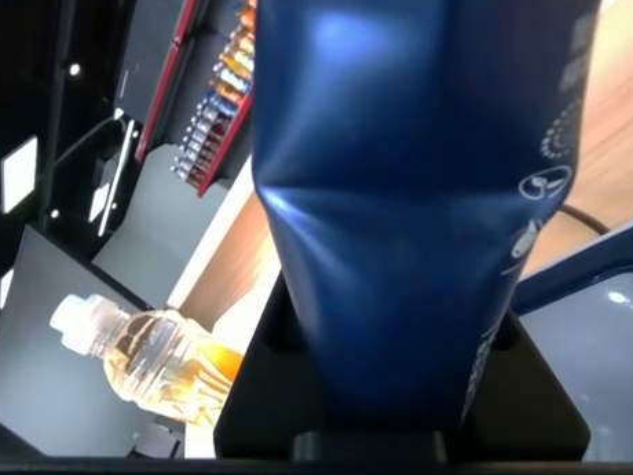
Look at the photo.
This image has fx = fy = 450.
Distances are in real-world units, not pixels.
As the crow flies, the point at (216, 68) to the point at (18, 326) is 165.4 centimeters.
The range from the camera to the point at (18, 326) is 70.9 centimeters.
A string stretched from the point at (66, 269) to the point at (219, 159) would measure 163.6 centimeters.
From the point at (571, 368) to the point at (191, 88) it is 226.2 centimeters.
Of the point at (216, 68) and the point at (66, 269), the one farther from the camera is the point at (216, 68).
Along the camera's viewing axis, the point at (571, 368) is 13.1 centimeters out.
